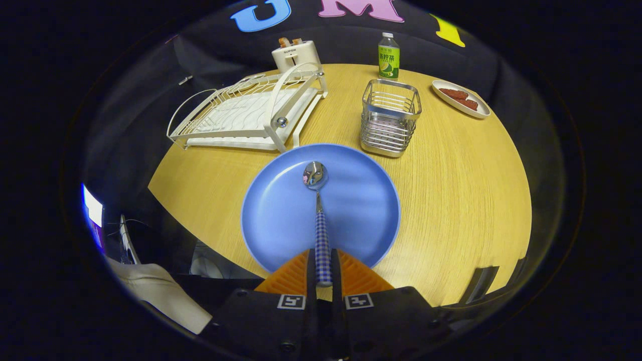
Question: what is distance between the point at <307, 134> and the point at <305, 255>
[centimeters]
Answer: 23.1 cm.

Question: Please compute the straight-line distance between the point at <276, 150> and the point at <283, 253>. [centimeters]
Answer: 18.8 cm.

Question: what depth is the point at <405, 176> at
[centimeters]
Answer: 20.8 cm.

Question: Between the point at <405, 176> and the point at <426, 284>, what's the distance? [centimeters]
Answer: 16.7 cm.

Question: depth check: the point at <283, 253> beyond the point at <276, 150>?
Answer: No.

